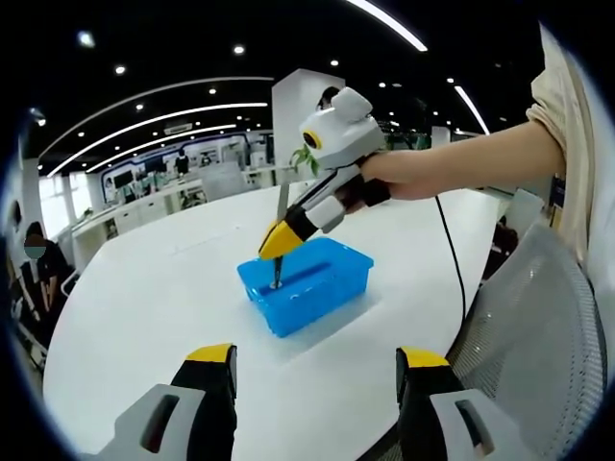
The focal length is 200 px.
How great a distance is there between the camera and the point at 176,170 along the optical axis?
3642 millimetres

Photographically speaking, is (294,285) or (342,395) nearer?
(342,395)

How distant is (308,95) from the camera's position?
2.307 meters

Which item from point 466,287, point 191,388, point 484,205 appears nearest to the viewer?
point 191,388

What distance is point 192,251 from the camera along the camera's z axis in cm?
45.6

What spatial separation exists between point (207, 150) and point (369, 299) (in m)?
5.132

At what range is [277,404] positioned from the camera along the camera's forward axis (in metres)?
0.153

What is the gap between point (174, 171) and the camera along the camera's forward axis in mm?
3620

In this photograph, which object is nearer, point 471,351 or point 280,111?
point 471,351

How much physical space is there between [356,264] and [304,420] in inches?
9.14

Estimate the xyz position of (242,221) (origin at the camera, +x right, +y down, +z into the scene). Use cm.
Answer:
(-25.4, -9.3, 63.6)

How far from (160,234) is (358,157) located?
760mm

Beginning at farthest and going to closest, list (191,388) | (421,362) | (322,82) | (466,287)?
(322,82), (466,287), (421,362), (191,388)

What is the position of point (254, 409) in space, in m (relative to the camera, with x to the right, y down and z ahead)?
(-0.064, 0.157, 0.146)

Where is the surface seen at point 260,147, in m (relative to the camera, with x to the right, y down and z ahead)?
(-1.418, -2.475, 4.338)

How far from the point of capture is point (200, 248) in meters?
0.470

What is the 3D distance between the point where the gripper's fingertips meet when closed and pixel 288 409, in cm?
10.6

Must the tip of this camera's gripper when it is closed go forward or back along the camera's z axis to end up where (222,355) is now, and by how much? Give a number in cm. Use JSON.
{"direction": "back", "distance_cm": 2.9}

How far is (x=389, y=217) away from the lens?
2.000 feet

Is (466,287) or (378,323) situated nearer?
(378,323)

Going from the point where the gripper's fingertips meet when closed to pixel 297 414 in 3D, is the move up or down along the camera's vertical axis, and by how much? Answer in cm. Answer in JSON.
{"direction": "down", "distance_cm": 9.7}

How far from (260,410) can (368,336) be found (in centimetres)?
15.2

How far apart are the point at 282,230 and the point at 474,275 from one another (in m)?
0.370

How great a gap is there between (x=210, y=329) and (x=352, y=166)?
0.886 feet

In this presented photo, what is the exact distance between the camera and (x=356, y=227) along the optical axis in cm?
54.8

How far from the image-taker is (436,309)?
0.839 ft

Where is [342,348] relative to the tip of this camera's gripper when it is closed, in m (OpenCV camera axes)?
(0.023, 0.057, 0.102)
